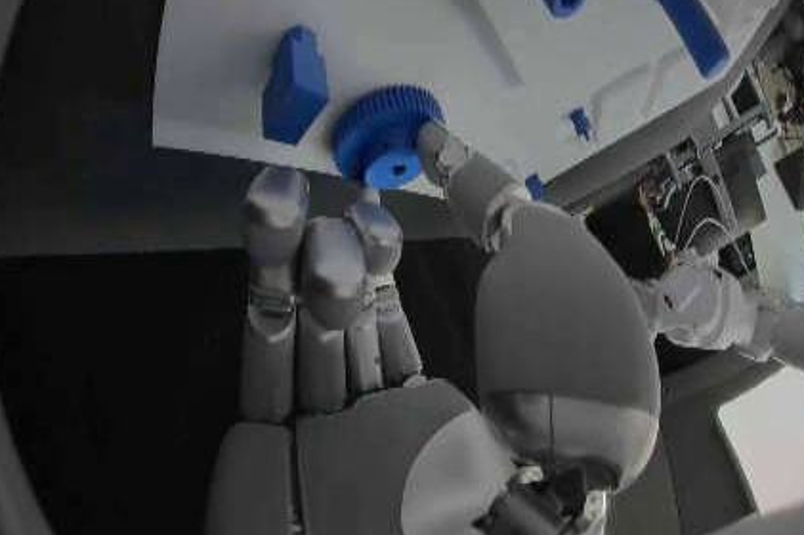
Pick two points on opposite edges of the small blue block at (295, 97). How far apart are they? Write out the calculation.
True span ≈ 3.0 cm
Endpoints: (295, 27), (295, 144)
Span in pixels = 144 - 27 = 117 px
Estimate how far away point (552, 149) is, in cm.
24.0
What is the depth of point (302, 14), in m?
0.063
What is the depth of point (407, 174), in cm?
13.4
